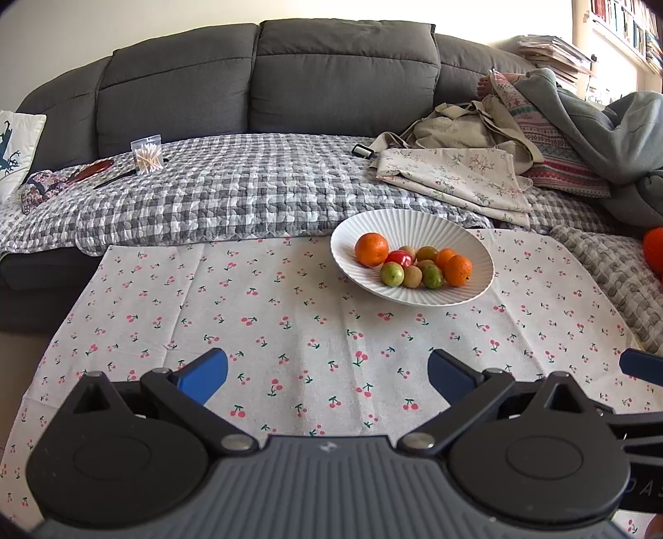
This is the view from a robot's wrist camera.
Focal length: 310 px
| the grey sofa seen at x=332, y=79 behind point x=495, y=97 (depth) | 0.110 m |
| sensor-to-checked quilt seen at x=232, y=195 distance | 0.469 m |
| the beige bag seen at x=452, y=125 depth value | 0.699 m |
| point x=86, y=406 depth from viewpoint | 0.065 m |
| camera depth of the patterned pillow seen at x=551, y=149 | 0.544 m |
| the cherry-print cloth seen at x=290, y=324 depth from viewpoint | 0.333 m |
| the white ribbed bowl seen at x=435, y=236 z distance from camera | 0.439 m |
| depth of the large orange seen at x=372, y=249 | 0.367 m |
